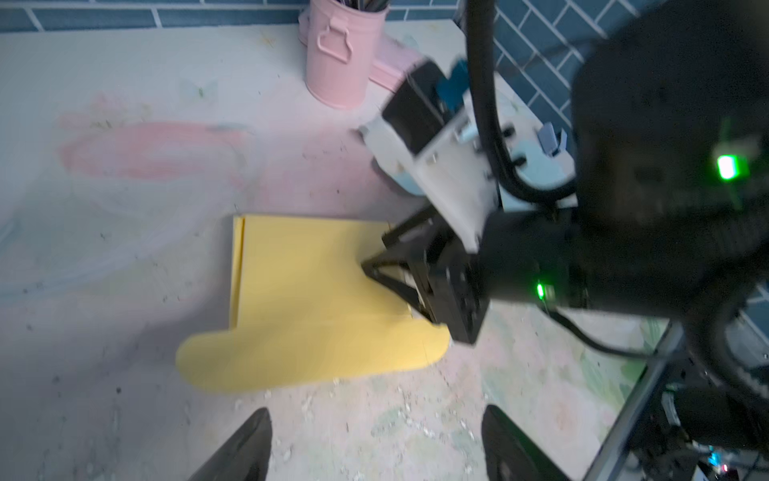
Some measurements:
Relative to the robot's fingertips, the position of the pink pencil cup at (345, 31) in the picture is higher.
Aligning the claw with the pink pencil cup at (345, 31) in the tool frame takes 0.028 m to the left and 0.172 m up.
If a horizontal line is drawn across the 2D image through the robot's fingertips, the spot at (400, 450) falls below it.
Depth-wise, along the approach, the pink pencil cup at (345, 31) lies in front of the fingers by 0.330 m.
